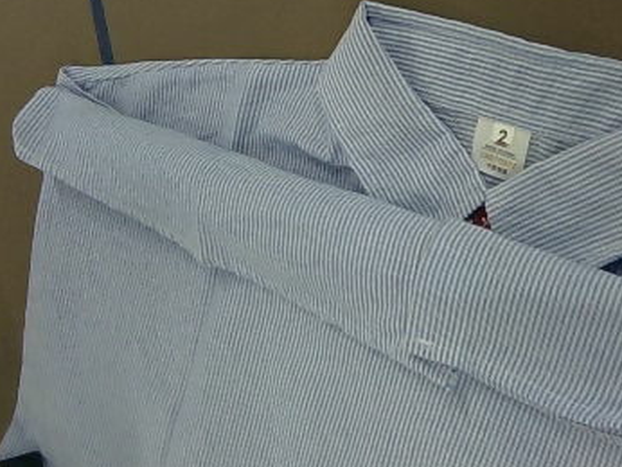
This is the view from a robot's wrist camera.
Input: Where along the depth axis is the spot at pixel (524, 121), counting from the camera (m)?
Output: 0.340
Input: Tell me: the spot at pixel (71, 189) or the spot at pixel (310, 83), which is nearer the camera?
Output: spot at pixel (310, 83)
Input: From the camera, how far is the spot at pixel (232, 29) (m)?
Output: 0.425
